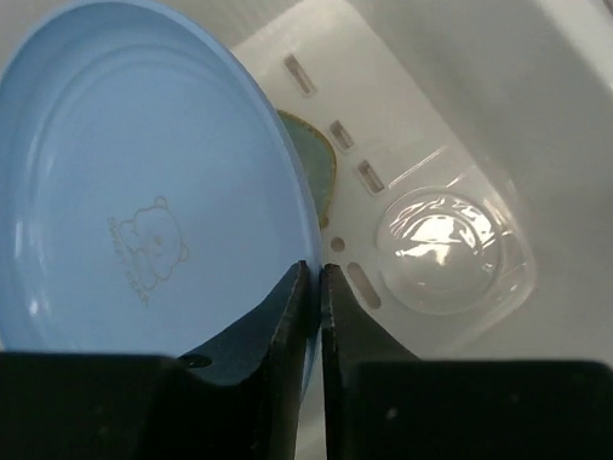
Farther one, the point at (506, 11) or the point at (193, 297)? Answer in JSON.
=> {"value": "point at (193, 297)"}
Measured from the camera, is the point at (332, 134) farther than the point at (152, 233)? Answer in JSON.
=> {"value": true}
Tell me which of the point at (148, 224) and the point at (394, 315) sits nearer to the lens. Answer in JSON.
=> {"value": "point at (148, 224)"}
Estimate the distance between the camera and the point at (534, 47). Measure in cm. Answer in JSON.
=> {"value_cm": 15.0}
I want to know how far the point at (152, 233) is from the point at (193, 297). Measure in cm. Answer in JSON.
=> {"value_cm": 3.2}
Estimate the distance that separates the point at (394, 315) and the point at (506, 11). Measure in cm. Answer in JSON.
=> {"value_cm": 17.9}
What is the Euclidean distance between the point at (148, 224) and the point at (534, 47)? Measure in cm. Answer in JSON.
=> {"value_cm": 15.8}
